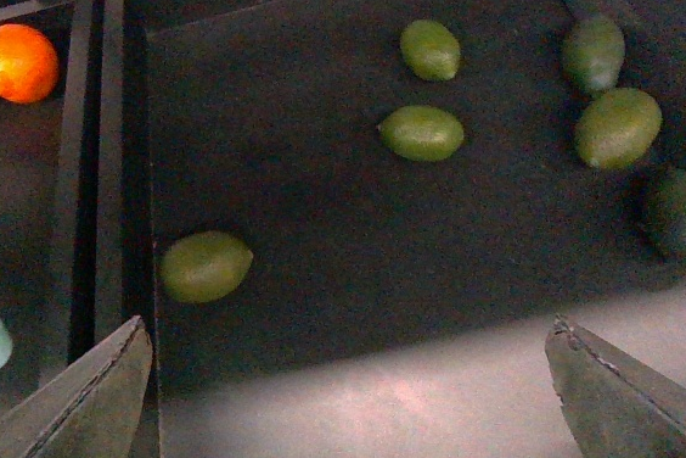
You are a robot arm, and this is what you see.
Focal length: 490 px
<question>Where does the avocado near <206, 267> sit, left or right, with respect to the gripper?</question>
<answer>left</answer>
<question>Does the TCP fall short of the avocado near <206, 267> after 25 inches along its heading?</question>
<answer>no</answer>
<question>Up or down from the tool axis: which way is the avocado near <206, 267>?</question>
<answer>down</answer>
